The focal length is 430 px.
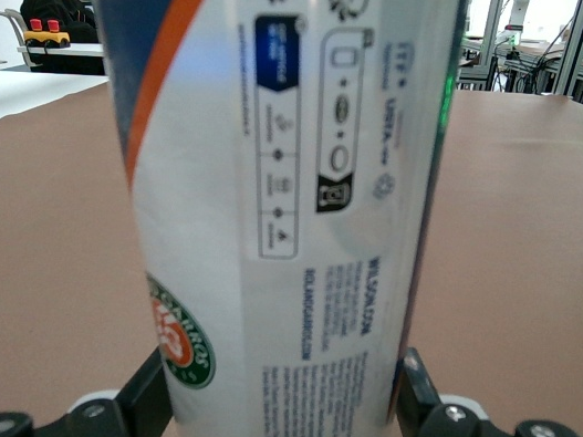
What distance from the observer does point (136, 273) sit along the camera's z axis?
0.326 meters

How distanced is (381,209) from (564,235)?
395mm

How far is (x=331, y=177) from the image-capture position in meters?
0.071

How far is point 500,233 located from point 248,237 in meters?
0.374

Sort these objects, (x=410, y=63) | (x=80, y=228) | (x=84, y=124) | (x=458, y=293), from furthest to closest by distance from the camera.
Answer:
1. (x=84, y=124)
2. (x=80, y=228)
3. (x=458, y=293)
4. (x=410, y=63)

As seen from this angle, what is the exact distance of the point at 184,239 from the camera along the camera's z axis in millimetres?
81

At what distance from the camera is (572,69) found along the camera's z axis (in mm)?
1019

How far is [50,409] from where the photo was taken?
0.218 metres

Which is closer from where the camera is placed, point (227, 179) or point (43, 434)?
point (227, 179)

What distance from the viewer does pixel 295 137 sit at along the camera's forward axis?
6.7 centimetres

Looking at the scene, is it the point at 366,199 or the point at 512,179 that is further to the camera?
the point at 512,179

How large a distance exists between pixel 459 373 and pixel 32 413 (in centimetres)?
22.5

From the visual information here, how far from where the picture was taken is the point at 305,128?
0.066 metres

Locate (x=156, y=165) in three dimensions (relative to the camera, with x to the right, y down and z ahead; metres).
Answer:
(-0.024, -0.009, 0.076)

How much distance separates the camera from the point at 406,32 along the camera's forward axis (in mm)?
64

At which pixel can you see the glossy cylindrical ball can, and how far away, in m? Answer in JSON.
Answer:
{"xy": [289, 199], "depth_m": 0.072}

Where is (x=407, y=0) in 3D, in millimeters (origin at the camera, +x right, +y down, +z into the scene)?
(17, -32, 61)
